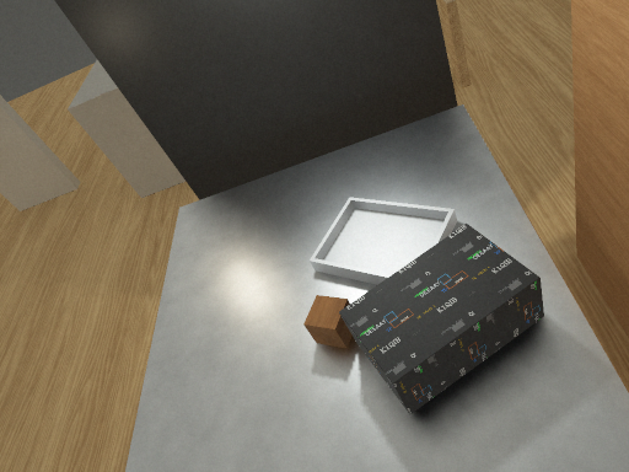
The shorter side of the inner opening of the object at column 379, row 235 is 159 mm.
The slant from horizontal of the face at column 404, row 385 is 90°.
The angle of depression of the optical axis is 41°.
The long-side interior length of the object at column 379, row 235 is 212 mm.
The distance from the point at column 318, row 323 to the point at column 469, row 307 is 246 mm.
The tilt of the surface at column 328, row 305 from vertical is 90°.
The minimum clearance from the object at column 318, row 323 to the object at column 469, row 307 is 15 mm.
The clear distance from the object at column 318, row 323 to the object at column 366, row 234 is 75 mm.
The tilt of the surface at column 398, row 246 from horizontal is 0°.
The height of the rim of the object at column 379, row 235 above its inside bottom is 24 mm.
